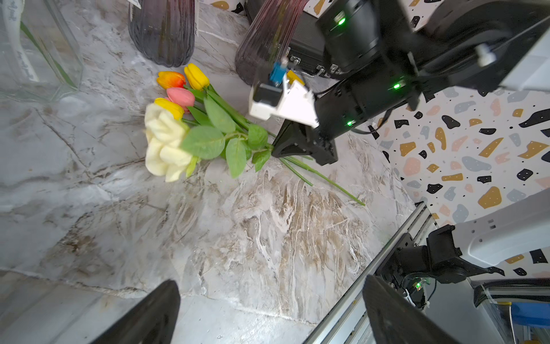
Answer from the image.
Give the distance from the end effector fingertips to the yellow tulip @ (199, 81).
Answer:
Approximately 13.2 inches
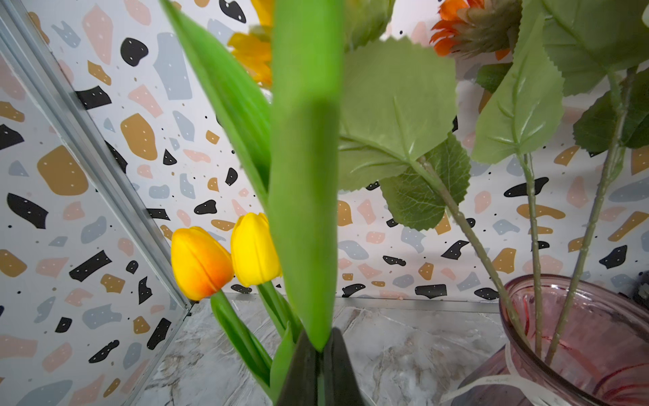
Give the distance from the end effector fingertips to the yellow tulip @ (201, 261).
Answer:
Approximately 3.3 inches
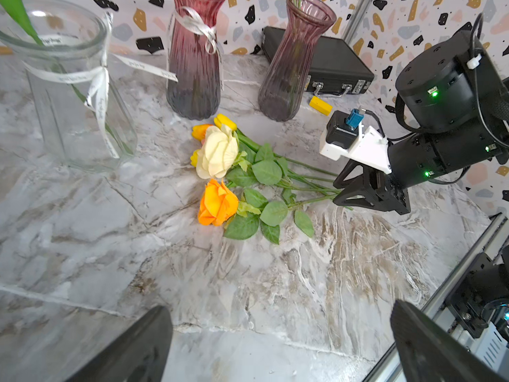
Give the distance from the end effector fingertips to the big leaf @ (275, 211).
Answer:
Approximately 11.4 inches
